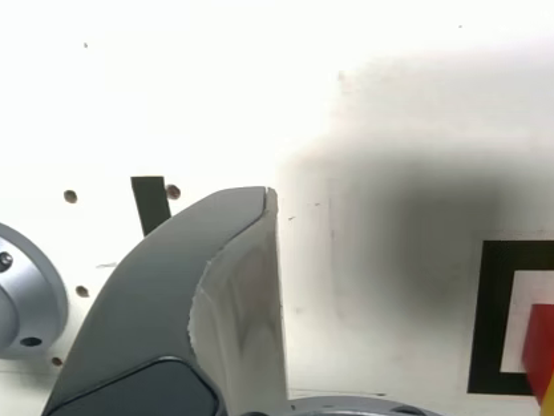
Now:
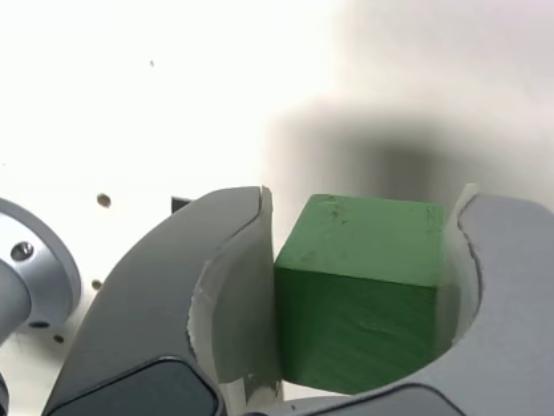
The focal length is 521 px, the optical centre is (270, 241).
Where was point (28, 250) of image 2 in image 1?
[7, 261]
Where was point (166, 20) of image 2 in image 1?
[95, 3]
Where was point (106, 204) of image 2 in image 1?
[73, 199]
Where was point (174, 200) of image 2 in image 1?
[134, 179]
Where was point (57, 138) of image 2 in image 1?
[22, 144]
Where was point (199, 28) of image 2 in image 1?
[125, 3]
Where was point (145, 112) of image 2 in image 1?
[94, 98]
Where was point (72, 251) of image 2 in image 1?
[54, 261]
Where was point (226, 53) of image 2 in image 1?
[153, 22]
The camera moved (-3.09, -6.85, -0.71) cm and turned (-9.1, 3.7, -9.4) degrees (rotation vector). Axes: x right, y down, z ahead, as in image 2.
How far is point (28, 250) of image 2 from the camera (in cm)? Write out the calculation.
In image 1: (7, 261)
Lens distortion: small
Corrected for the turn = (7, 261) rotated by (9.1, -3.7, 9.4) degrees = (-33, 129)
Parallax in y = 129 - 250 = -121 px
Pixels from centre = 129 - 241 = -112 px
Depth = (focal length * move down - pixels from centre * move ahead) / parallax = (521 * (-6.85) - (-112) * (-0.71)) / (-121) = (-3568.85 - 79.52) / (-121) = -3648.37 / (-121) = 30.2 cm
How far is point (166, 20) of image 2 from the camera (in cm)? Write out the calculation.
In image 1: (95, 3)
Lens distortion: small
Corrected for the turn = (95, 3) rotated by (9.1, -3.7, 9.4) degrees = (91, -146)
Parallax in y = -146 - 20 = -166 px
Pixels from centre = -146 - 241 = -387 px
Depth = (focal length * move down - pixels from centre * move ahead) / parallax = (521 * (-6.85) - (-387) * (-0.71)) / (-166) = (-3568.85 - 274.77) / (-166) = -3843.62 / (-166) = 23.2 cm
